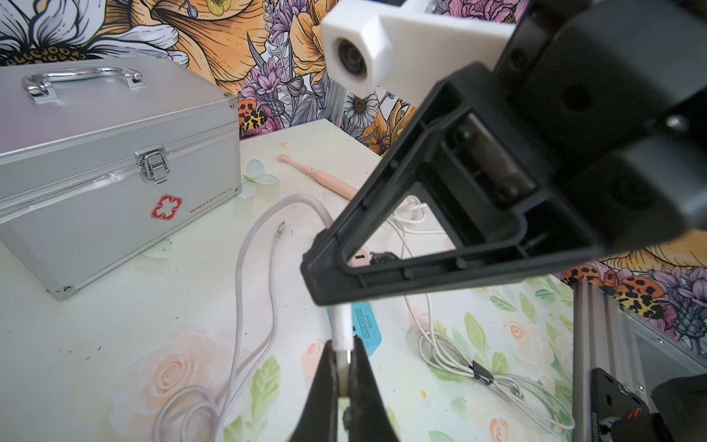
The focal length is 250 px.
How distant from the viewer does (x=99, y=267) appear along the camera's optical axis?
0.288m

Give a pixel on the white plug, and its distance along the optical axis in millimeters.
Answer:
[341,329], 86 millimeters

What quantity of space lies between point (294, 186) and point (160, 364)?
32.6cm

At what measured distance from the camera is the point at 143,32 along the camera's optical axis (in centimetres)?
35.9

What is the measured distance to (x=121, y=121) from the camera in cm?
24.5

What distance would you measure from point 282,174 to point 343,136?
253 mm

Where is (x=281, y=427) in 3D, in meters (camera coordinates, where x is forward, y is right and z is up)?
(0.248, -0.064, -0.200)

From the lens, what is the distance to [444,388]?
0.313 metres

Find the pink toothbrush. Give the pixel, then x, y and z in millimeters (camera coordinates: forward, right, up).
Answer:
(317, 176), at (519, -59, 74)

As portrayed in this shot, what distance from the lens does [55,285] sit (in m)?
0.257

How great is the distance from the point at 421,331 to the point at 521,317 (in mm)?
205

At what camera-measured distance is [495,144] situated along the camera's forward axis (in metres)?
0.075

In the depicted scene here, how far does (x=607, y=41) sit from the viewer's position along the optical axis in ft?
0.189

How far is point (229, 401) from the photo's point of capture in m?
0.251

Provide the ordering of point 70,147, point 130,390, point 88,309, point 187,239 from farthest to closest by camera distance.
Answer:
point 187,239, point 88,309, point 130,390, point 70,147

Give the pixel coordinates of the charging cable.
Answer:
(238, 275)

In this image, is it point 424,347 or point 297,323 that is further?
point 424,347

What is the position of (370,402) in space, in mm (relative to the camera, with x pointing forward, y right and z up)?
(66, 7, -47)

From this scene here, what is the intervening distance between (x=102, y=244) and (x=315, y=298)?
1.070 feet

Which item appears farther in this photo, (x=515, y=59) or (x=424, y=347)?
(x=424, y=347)
